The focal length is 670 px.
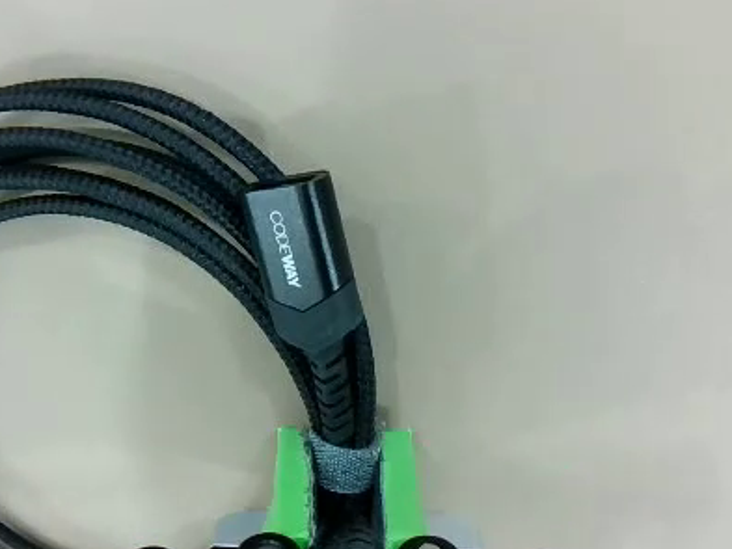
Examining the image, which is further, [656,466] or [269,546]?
[656,466]

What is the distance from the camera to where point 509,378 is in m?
0.159

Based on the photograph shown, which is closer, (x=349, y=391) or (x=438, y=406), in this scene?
(x=349, y=391)

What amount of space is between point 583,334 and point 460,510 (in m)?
0.057

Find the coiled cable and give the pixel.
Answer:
(64, 347)

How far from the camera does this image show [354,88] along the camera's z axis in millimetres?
136

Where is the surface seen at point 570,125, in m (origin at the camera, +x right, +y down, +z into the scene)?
(0.045, -0.032, 0.140)

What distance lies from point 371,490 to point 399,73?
89mm

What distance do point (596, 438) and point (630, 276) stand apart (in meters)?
0.044

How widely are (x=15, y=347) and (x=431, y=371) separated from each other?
0.102 meters

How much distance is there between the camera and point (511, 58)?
13.5 centimetres

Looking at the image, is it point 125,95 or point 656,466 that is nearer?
point 125,95

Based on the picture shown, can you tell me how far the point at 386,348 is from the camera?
0.155m

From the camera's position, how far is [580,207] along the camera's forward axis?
0.146m

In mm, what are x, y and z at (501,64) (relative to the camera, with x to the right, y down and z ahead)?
(29, -44, 136)

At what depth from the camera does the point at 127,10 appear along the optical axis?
0.128m

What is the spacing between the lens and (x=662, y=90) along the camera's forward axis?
13.8 centimetres

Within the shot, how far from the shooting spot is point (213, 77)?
5.28 inches
